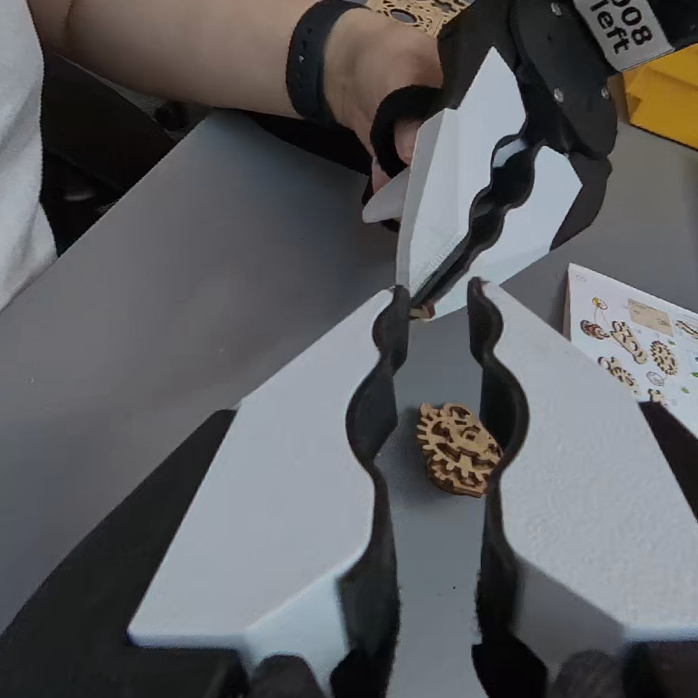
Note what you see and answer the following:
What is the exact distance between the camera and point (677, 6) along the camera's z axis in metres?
0.20

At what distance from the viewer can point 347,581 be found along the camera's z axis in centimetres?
7.1

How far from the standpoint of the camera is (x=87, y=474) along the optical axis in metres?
0.24

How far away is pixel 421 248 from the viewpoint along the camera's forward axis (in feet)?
0.57

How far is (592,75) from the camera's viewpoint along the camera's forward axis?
0.24m

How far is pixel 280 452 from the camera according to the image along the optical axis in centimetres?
9.0

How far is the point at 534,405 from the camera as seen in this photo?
0.09m

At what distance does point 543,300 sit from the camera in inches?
13.26

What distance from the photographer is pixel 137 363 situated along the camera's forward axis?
268 mm
